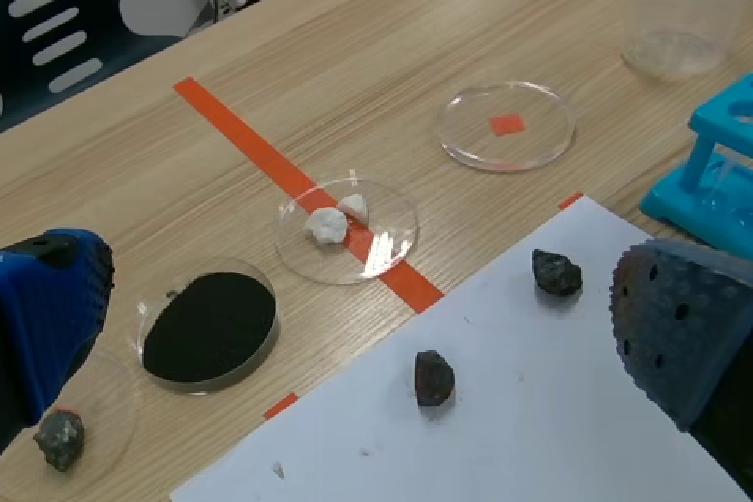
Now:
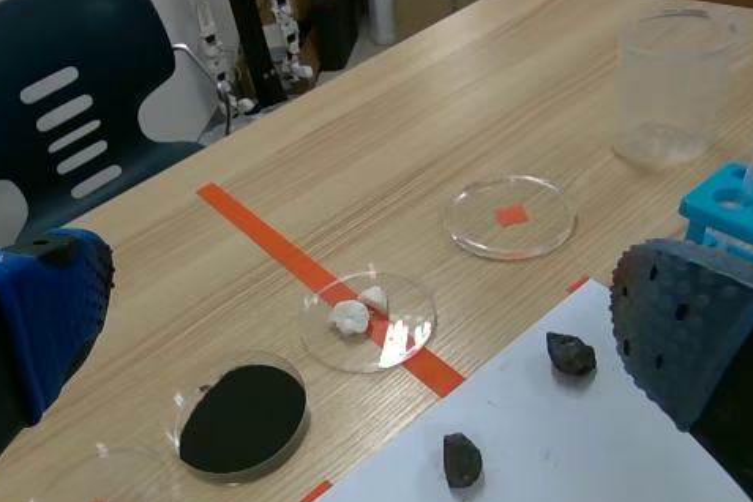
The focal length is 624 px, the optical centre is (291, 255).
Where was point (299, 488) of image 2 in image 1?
[264, 400]
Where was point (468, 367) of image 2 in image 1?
[447, 282]
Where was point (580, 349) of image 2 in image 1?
[566, 269]
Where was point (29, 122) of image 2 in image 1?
[0, 6]
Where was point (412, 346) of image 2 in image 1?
[391, 259]
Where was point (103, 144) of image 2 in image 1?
[82, 35]
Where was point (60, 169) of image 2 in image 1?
[36, 60]
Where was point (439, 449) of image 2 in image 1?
[411, 365]
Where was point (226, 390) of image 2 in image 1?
[193, 297]
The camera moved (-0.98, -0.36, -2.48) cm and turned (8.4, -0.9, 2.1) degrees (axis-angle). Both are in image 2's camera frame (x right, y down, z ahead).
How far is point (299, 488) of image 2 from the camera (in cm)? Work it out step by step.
Same point in image 1: (264, 400)
Lens distortion: small
With the camera's turn undone = (264, 400) rotated by (-8.4, 0.9, -2.1) degrees = (280, 501)
Parallax in x = 280 - 299 = -19 px
Pixels from centre = 280 - 291 = -11 px
Depth = (focal length * move right - pixels from centre * move ahead) / parallax = (624 * (-0.98) - (-11) * (-2.48)) / (-19) = (-611.52 - 27.28) / (-19) = -638.8 / (-19) = 33.6 cm
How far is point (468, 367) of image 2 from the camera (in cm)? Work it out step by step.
Same point in image 1: (447, 282)
Lens distortion: small
With the camera's turn undone = (447, 282) rotated by (-8.4, 0.9, -2.1) degrees = (463, 369)
Parallax in x = 463 - 468 = -5 px, too small to triangulate
Estimated depth ~ 36.9 cm
